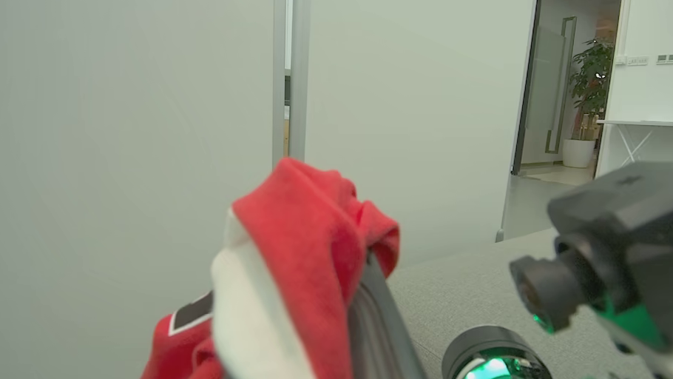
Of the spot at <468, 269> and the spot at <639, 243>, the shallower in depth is the spot at <639, 243>.
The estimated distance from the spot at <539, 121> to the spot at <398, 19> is 4013mm.
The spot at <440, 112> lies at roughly 1119mm from the camera.
